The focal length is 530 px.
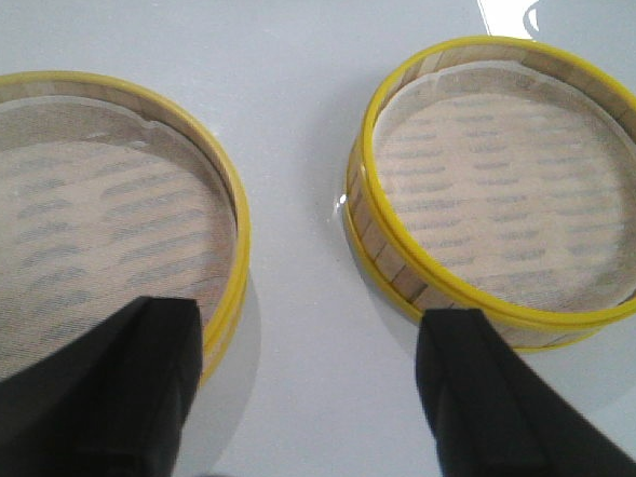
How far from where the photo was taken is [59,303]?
1.005 ft

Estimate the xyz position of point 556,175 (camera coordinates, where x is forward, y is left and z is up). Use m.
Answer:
(0.383, -0.172, 0.046)

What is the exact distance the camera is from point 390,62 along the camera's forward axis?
451 millimetres

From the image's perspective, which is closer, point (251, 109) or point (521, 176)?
point (521, 176)

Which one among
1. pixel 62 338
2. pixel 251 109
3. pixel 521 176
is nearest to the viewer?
pixel 62 338

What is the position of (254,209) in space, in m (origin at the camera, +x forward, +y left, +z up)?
(0.375, 0.045, 0.020)

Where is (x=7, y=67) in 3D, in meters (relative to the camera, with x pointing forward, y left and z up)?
(0.395, 0.234, 0.129)

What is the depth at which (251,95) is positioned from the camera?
1.364ft

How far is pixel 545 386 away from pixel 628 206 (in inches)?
13.38

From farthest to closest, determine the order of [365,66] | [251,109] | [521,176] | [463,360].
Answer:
[365,66] → [251,109] → [521,176] → [463,360]

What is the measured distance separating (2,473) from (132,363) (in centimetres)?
3.0

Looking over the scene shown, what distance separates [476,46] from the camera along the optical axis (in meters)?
0.39

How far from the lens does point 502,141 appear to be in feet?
1.28

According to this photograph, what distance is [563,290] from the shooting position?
341 millimetres

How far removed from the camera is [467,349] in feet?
0.32

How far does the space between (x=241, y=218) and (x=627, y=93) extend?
11.42 inches

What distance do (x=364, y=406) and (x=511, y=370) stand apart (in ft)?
0.83

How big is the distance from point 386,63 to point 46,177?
0.28 meters

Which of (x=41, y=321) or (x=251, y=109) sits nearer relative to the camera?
(x=41, y=321)

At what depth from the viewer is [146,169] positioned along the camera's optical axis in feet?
1.14

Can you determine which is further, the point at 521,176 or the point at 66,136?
the point at 521,176

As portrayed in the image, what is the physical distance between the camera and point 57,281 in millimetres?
312
